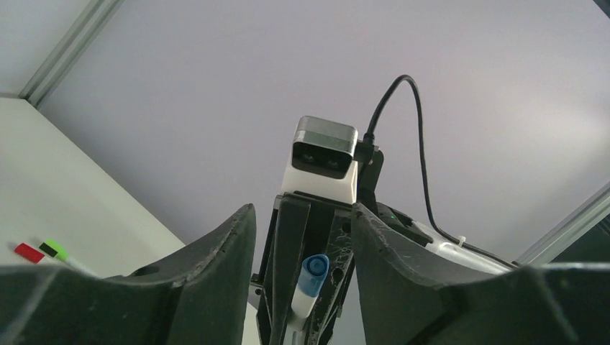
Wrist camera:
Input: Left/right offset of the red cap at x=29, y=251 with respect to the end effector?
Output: Left by 34.9 centimetres
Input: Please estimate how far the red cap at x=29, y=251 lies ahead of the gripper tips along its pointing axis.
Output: 9.0 centimetres
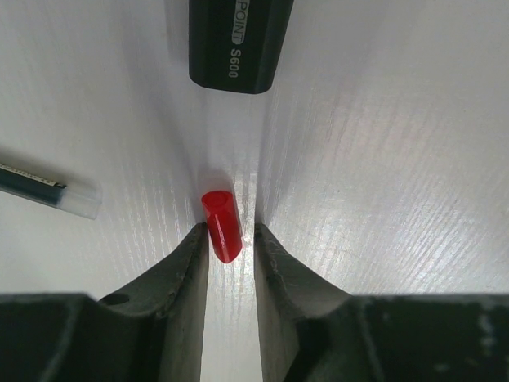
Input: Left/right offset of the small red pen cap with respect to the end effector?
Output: Left by 0.3 centimetres
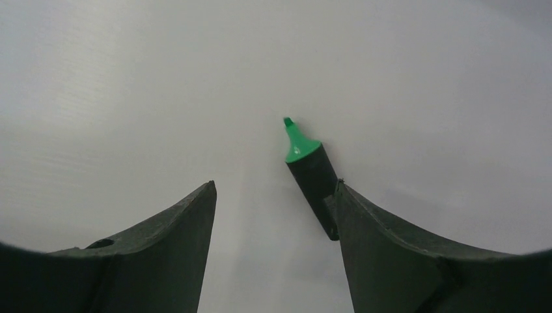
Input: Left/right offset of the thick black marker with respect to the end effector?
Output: Right by 2.6 centimetres
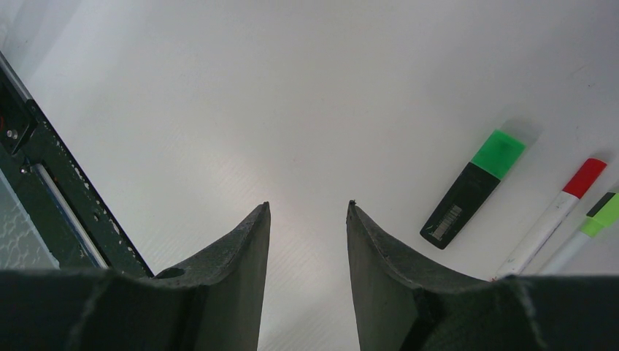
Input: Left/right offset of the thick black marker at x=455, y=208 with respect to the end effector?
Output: Right by 11.8 centimetres
